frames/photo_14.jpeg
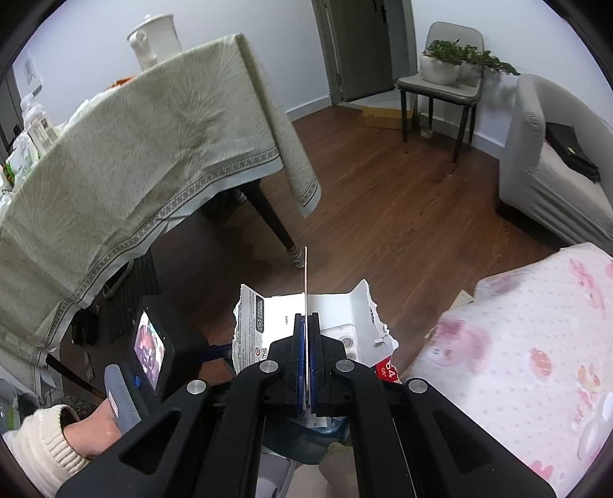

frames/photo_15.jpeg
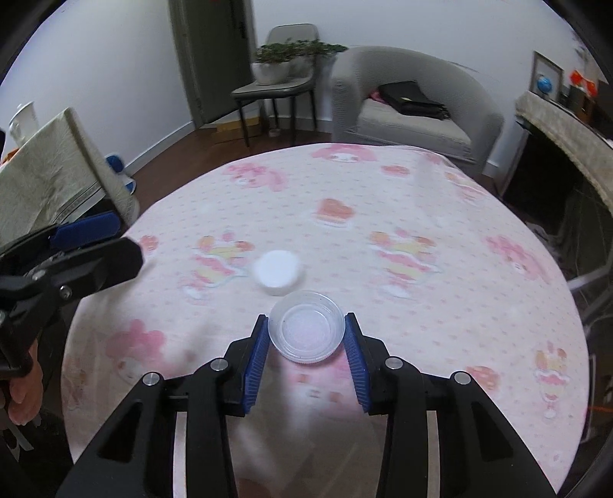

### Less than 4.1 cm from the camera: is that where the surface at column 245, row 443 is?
No.

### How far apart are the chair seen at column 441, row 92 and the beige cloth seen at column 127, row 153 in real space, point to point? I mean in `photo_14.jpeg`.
Close to 117.7 cm.

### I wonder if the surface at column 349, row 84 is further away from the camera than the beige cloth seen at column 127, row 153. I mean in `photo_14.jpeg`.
Yes.

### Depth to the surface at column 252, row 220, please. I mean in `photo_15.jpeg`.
Approximately 19.1 cm.

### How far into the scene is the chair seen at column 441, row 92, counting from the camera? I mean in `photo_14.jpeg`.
That's 73.8 cm.

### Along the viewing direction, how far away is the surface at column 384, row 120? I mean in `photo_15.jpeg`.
I'd say 74.9 cm.

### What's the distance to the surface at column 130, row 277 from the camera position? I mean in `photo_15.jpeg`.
Roughly 8.1 cm from the viewpoint.

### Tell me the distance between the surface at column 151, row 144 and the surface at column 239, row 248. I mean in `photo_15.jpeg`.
About 212.1 cm.

